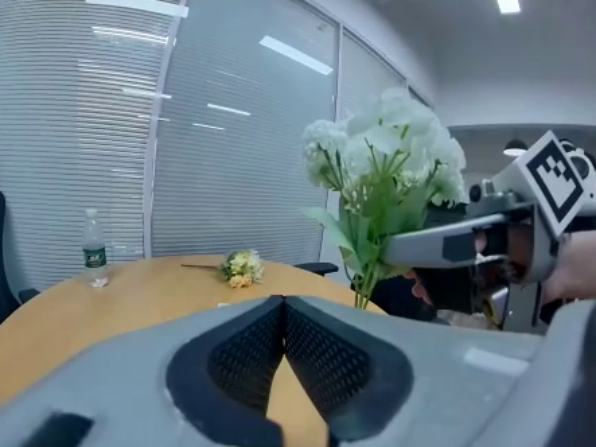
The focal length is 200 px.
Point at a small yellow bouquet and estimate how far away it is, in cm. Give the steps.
Location: (242, 268)
Edge pixels: (224, 278), (260, 260)
Size in the image = √((260 - 224)² + (278 - 260)²) = 40 px
Real size ≈ 13.9 cm
Distance = focal length × real size / size in the image = 200 × 13.9 / 40 = 69.5 cm
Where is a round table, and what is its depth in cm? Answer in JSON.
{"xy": [109, 308], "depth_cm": 38.5}
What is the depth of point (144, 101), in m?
0.755
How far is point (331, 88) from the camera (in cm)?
133.6
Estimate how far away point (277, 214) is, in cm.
120.8
